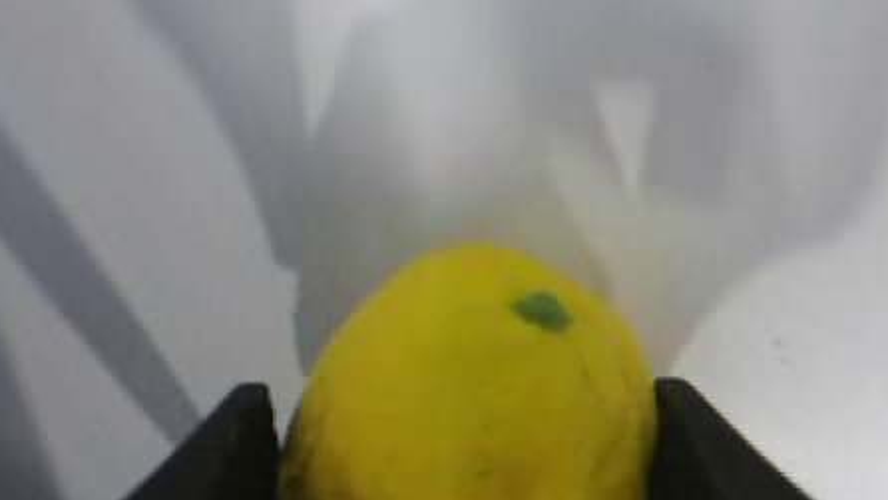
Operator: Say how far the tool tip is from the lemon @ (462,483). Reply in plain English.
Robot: Measured from the fingertips, the lemon @ (462,483) is 1.5 centimetres away.
